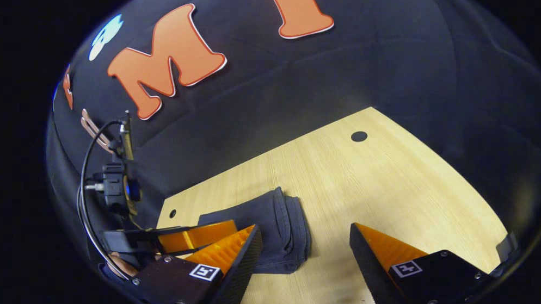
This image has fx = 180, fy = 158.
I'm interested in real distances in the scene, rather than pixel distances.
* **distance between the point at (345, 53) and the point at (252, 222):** 56.7 centimetres
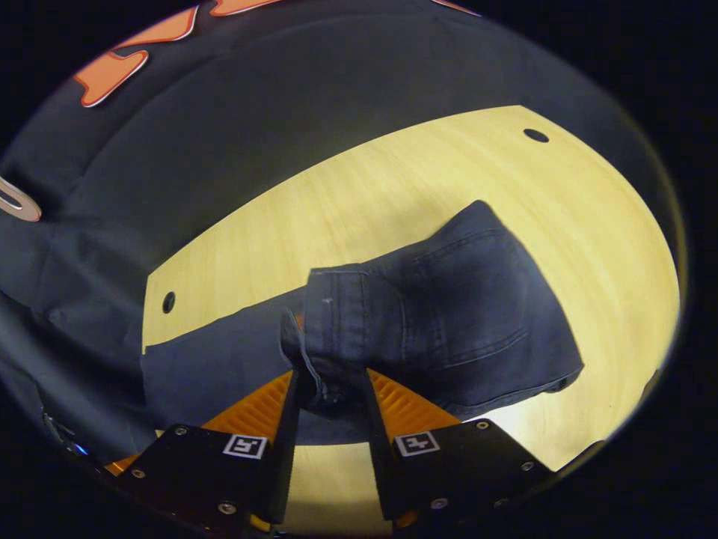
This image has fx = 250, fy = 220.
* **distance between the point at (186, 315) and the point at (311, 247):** 27.2 centimetres
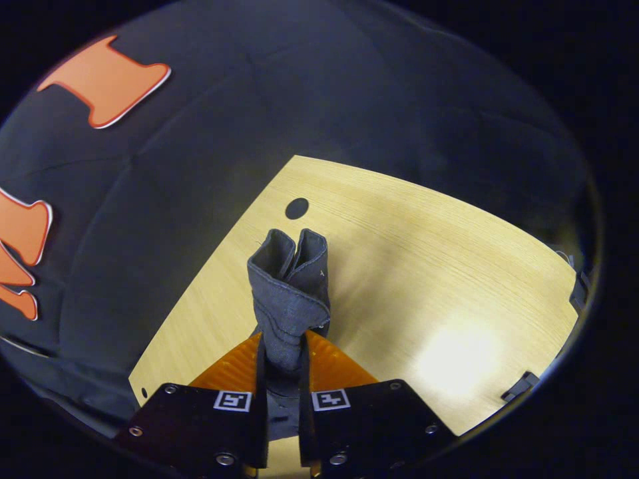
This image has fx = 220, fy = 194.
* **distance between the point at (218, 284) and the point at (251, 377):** 36.6 centimetres
